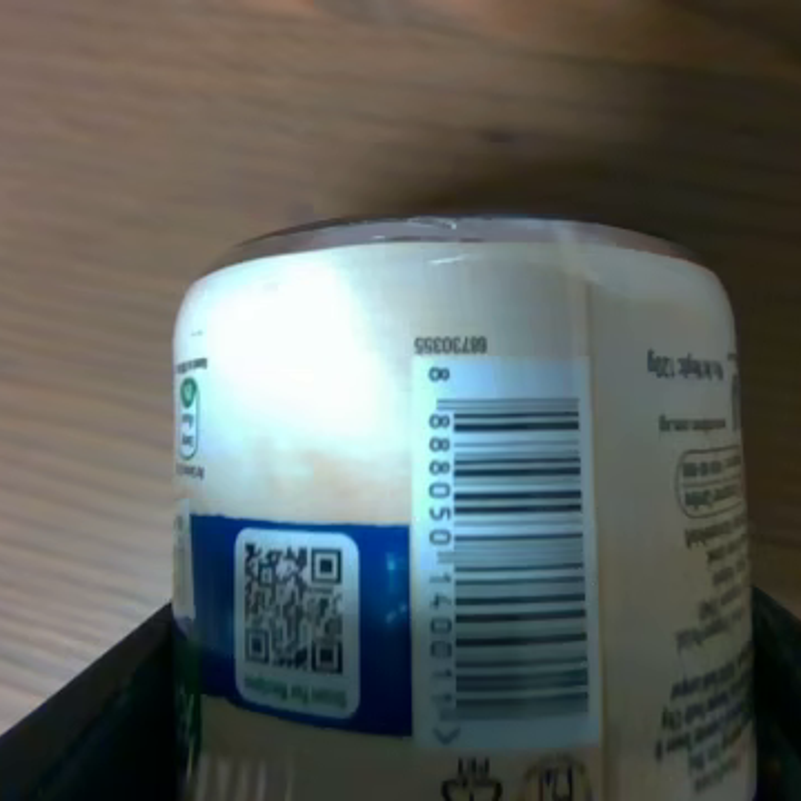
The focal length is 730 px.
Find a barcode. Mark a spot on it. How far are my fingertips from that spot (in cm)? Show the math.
Where the fingertips would meet: pixel (447, 663), depth ~ 9.5 cm
Barcode: pixel (512, 557), depth ~ 6.5 cm
Forward = object depth - fingertip depth = 6.5 - 9.5 = -3.0 cm
Right of the fingertips ~ 0.6 cm
Down from the fingertips ~ -2.1 cm
Straight-line distance = sqrt(forward**2 + right**2 + down**2) = sqrt((-3.0)**2 + 0.6**2 + (-2.1)**2) = 3.7 cm
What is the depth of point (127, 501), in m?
0.13
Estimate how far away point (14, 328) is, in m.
0.13
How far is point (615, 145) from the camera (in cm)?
12.5
